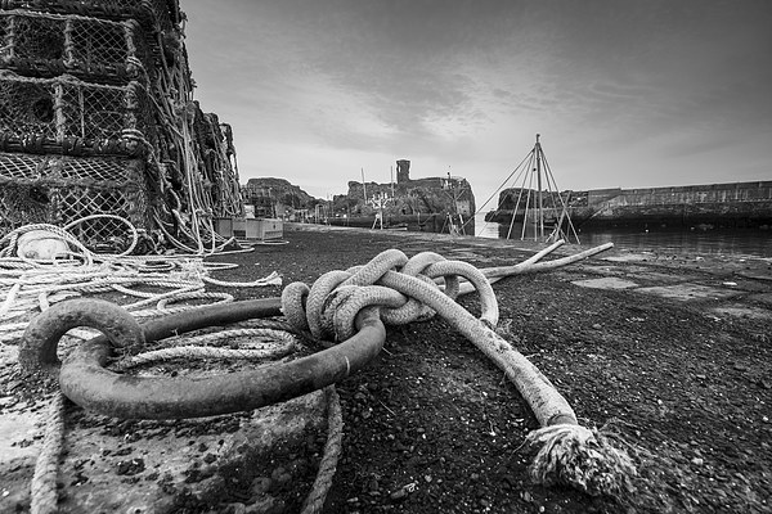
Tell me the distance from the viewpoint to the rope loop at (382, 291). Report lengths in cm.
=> 55.0 centimetres.
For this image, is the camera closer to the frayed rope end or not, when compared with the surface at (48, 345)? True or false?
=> True.
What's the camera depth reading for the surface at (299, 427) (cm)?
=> 40.8 centimetres.
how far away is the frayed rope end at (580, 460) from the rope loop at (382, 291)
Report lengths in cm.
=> 28.3 centimetres.
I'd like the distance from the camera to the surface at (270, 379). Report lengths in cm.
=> 34.2 centimetres.
